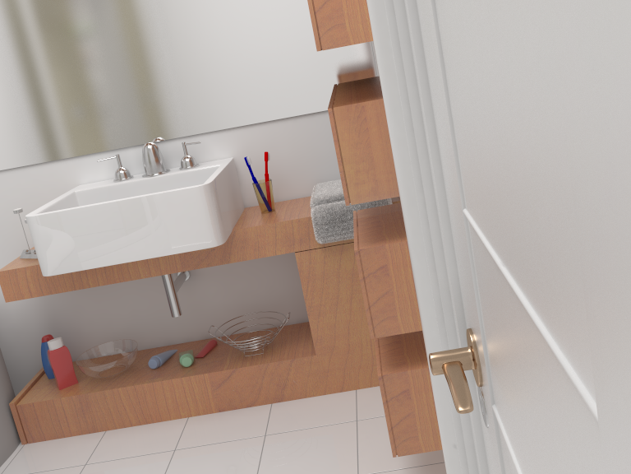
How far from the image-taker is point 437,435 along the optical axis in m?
1.97

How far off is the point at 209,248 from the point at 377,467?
977 millimetres

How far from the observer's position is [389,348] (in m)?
2.08

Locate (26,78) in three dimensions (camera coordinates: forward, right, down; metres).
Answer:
(2.91, -1.15, -0.63)

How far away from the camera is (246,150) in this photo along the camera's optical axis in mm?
2962

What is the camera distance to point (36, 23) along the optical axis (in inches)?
112

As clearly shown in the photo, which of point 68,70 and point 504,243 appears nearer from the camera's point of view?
point 504,243

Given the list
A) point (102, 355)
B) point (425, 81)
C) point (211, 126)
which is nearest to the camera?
point (425, 81)

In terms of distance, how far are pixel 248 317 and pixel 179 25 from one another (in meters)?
1.24

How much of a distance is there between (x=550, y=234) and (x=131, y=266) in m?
2.51

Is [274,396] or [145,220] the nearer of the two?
[145,220]

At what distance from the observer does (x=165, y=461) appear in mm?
2617

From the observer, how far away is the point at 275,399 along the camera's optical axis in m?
2.86

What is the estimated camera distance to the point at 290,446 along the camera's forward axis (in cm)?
254

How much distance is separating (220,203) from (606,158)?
2.37m

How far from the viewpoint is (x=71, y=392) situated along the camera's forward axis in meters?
2.92

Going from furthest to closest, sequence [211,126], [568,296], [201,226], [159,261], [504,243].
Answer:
[211,126] > [159,261] > [201,226] > [504,243] > [568,296]

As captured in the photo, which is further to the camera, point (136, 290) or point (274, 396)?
point (136, 290)

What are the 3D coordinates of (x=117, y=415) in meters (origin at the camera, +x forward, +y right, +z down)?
(2.91, -0.77, 0.69)

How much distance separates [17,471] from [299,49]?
1.90 m

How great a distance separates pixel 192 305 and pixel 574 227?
9.61 ft

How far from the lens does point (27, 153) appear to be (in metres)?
3.00

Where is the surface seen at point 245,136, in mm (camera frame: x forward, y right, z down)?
(2946, -284, -408)
